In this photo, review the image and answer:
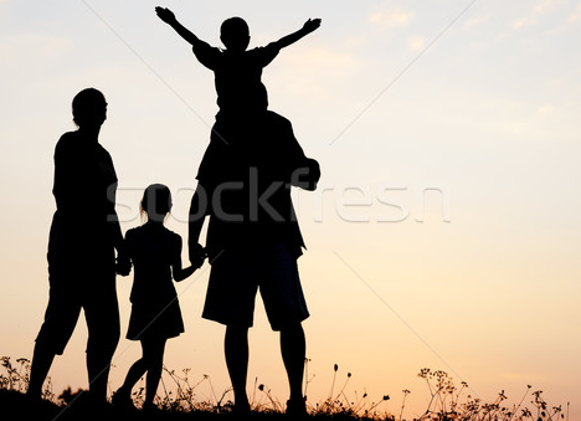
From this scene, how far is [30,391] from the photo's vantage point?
6.49 metres

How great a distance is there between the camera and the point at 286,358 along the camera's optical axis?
6163 mm

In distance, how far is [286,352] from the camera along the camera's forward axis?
616cm

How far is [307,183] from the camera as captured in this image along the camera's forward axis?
6281mm

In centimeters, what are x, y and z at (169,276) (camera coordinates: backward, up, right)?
(-749, -59, -108)

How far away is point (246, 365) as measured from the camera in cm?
629

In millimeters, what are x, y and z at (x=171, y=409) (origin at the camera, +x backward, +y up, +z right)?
(-7288, -1726, -1031)

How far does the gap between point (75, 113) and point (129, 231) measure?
1.29 meters

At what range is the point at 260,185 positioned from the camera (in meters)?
6.19

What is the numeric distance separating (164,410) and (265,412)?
106 cm

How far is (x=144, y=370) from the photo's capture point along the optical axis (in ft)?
24.6

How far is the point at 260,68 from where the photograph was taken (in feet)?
21.4

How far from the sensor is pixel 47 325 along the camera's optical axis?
648cm

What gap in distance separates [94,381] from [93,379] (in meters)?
0.02

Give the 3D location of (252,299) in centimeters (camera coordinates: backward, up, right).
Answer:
(-623, -66, -28)

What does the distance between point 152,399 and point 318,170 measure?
2.69m

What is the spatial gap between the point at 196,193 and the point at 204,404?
204 cm
